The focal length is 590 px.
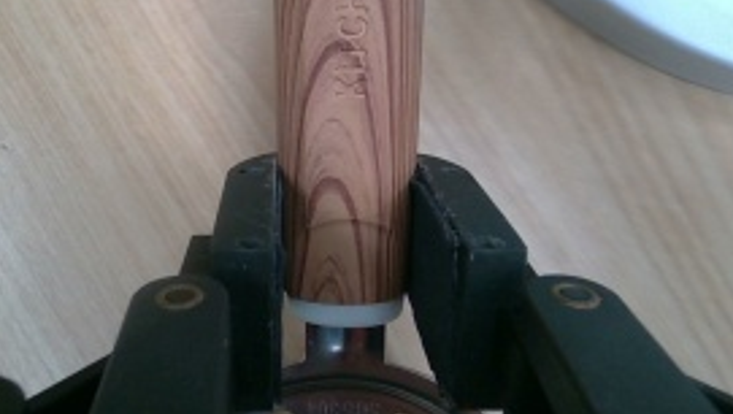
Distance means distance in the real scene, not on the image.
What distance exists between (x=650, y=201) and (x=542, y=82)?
0.119 ft

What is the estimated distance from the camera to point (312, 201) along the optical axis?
9.1cm

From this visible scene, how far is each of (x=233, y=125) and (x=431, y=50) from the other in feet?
0.15

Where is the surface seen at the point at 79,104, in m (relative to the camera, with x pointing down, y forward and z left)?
(-0.022, 0.120, 0.062)

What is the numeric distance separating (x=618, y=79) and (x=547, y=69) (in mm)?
17

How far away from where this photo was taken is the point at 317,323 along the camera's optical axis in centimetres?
9.3

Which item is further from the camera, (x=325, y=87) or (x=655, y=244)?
(x=655, y=244)

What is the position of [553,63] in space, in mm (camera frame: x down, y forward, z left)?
(-33, 137, -42)

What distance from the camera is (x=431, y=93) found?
13.2 cm

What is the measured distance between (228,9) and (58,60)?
0.04 m

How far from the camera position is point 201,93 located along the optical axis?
0.409ft

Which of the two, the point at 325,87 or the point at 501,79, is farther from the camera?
the point at 501,79

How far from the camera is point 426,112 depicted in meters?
0.13

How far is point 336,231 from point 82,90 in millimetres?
70

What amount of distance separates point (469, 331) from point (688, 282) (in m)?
0.08

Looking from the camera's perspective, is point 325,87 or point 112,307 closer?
point 325,87

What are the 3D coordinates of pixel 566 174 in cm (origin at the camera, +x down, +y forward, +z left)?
(-0.7, 13.6, -4.4)

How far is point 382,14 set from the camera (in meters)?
0.09

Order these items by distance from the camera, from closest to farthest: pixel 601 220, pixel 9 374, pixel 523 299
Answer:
pixel 523 299
pixel 9 374
pixel 601 220

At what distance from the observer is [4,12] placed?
0.389 feet

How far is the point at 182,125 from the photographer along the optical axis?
0.406ft

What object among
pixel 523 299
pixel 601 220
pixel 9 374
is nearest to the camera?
pixel 523 299

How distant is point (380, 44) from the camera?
88 millimetres
